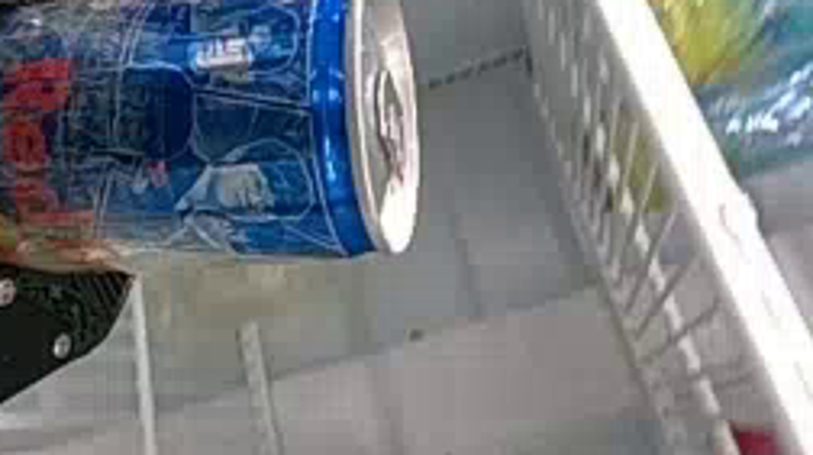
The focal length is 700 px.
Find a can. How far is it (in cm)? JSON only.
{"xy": [111, 127], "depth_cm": 11.9}
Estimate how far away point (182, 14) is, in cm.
12.5
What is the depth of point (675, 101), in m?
0.20
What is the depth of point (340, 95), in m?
0.11
